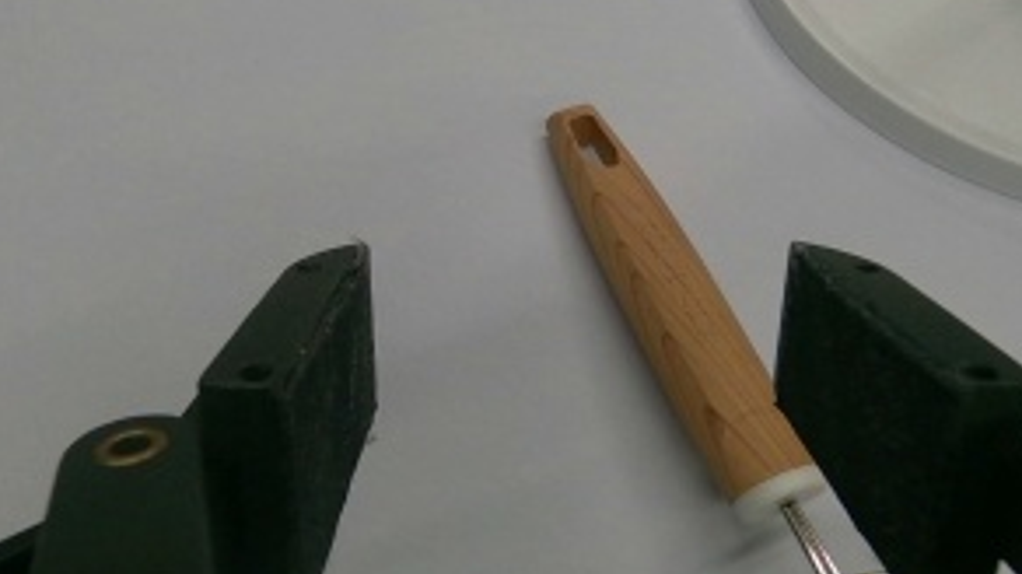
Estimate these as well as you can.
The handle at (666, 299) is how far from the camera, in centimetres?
16.9cm.
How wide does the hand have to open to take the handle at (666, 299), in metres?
0.022m.
